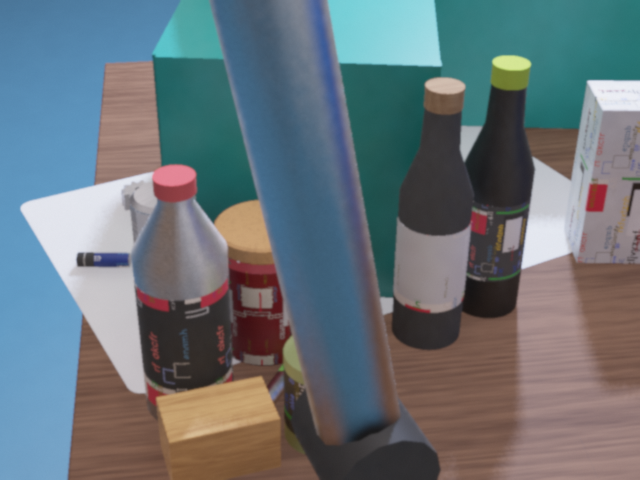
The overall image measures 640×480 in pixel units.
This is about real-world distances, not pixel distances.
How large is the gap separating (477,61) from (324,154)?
776 millimetres

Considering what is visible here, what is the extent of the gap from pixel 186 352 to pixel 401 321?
0.682ft

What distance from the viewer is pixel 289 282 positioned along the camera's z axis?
505 millimetres

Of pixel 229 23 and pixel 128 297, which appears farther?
pixel 128 297

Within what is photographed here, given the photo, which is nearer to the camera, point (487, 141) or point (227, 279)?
point (227, 279)

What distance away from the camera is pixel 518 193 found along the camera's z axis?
843 mm

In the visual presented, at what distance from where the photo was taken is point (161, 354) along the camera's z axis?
748mm

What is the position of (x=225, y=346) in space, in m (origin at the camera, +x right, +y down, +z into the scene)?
(-0.071, 0.080, 0.766)

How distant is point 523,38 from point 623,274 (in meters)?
0.340

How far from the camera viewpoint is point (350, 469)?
21.82 inches

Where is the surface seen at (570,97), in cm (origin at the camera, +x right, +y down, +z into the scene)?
(29.9, -17.0, 121.1)

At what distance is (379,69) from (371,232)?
154mm

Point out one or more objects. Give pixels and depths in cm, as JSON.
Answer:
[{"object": "bottle", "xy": [499, 194], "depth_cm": 84.0}]

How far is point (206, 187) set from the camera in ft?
2.895

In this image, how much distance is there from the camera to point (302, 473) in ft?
2.441

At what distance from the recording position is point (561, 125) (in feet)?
4.037

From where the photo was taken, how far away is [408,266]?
0.833 meters

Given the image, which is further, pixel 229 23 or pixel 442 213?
pixel 442 213
